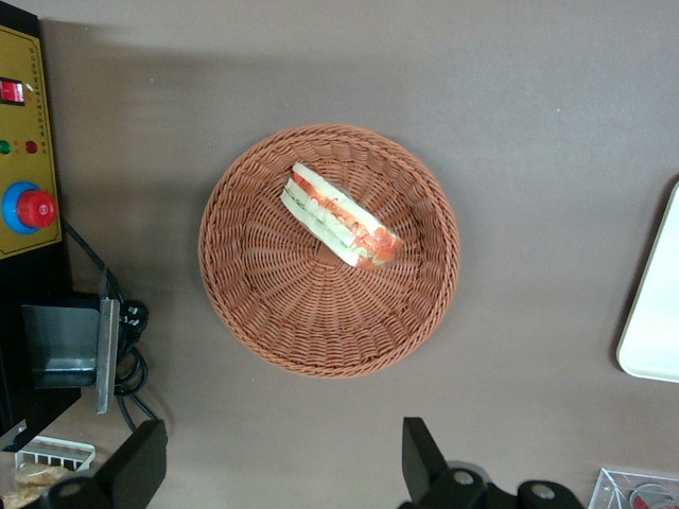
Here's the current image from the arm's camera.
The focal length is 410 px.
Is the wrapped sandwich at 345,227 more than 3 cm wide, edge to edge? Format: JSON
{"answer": true}
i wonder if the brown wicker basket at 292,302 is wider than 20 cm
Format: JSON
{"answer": true}
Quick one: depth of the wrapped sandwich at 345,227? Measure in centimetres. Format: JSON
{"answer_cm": 40.3}
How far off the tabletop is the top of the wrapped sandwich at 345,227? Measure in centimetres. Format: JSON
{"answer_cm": 10.8}
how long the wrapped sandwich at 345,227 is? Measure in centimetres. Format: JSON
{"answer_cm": 13.8}
